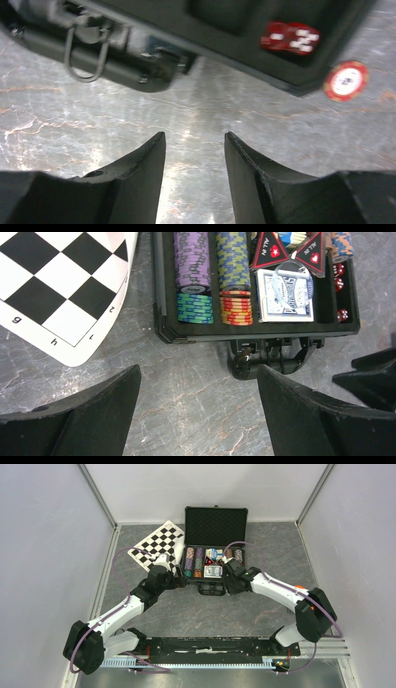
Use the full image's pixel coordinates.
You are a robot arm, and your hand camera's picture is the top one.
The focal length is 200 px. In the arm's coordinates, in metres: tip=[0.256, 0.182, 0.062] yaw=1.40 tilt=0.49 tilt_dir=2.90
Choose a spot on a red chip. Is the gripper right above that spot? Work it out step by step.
Red chip: pixel (346, 80)
Going straight down, the gripper lands at: (193, 107)
Offset right in the picture ≈ 0.148 m
Offset up in the picture ≈ 0.028 m
Picture right, in the arm's axes = (cos(yaw), sin(yaw)) = (cos(1.40), sin(1.40)) = (0.170, 0.985)
Picture up, in the arm's axes = (-sin(yaw), cos(yaw)) = (-0.985, 0.170)
Move = offset right × picture right + offset up × picture up = 0.148 × (0.170, 0.985) + 0.028 × (-0.985, 0.170) = (-0.002, 0.151) m
Goal = tip + move = (0.256, 0.182) + (-0.002, 0.151) = (0.254, 0.333) m
Distance to move = √((-0.002)² + 0.151²) = 0.151 m
Lined up (within 0.02 m)? 0.151 ≥ 0.02, so no
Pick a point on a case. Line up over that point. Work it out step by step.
Case: pixel (224, 28)
Going straight down, the gripper lands at: (193, 107)
Offset right in the picture ≈ 0.019 m
Offset up in the picture ≈ 0.073 m
Picture right, in the arm's axes = (cos(yaw), sin(yaw)) = (cos(1.40), sin(1.40)) = (0.170, 0.985)
Picture up, in the arm's axes = (-sin(yaw), cos(yaw)) = (-0.985, 0.170)
Move = offset right × picture right + offset up × picture up = 0.019 × (0.170, 0.985) + 0.073 × (-0.985, 0.170) = (-0.069, 0.031) m
Goal = tip + move = (0.256, 0.182) + (-0.069, 0.031) = (0.187, 0.213) m
Distance to move = √((-0.069)² + 0.031²) = 0.076 m
Lined up before moving (within 0.02 m)? 0.076 ≥ 0.02, so no
